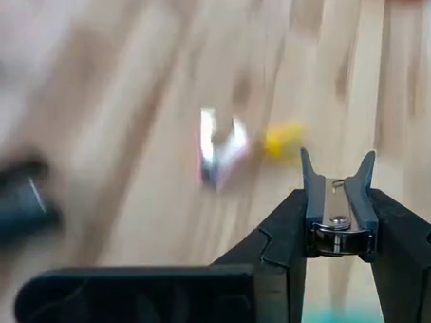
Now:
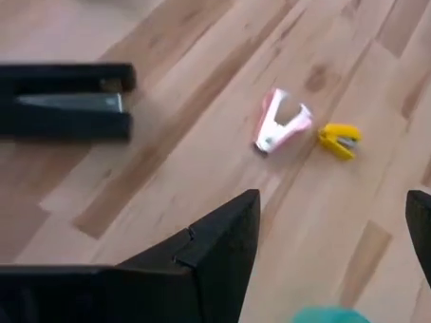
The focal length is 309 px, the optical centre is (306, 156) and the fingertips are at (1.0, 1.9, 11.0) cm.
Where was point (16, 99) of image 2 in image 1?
out of view
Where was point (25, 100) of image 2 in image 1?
out of view
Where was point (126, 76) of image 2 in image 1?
[38, 171]
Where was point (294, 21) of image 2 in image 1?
[200, 37]
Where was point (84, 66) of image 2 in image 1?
out of view
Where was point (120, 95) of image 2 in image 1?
[34, 185]
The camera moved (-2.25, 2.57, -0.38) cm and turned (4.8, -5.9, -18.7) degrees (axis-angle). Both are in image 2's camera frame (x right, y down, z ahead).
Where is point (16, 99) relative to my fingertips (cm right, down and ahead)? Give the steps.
Same point in image 1: out of view, so can't triangulate
Depth by eye ≈ 19.2 cm
Right of the camera ≈ -18.3 cm
Down from the camera ≈ -3.6 cm
From the fingertips = (right, down, depth) − fingertips = (-18.3, -3.6, 19.2) − (1.0, 1.9, 11.0) = (-19.3, -5.5, 8.2) cm
Between the fingers? no
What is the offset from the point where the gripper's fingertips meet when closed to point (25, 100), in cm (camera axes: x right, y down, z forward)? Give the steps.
Same point in image 1: out of view, so can't triangulate
Depth by eye ≈ 19.4 cm
Right of the camera ≈ -17.9 cm
Down from the camera ≈ -3.6 cm
From the fingertips = (right, down, depth) − fingertips = (-17.9, -3.6, 19.4) − (1.0, 1.9, 11.0) = (-18.9, -5.5, 8.4) cm
Between the fingers? no
